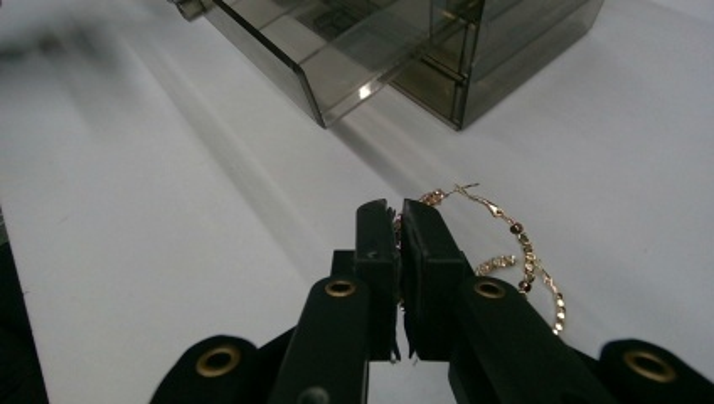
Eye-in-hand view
What is the Euclidean distance between the surface at column 600, row 228 and the surface at column 512, row 111? Roughly is fine. Reply in plain English.

About 9 cm, straight-line.

Which is farther from the spot the photo was taken from, the surface at column 655, row 182 or the surface at column 149, row 175? Reply in plain English.

Probably the surface at column 149, row 175.

Please identify which of the surface at column 692, row 231 and the surface at column 681, row 98 is nearest the camera. Reply in plain English.

I'd say the surface at column 692, row 231.

Give me the depth of the surface at column 290, row 207. Roughly is fine. Reply in plain English.

It's about 21 cm away.

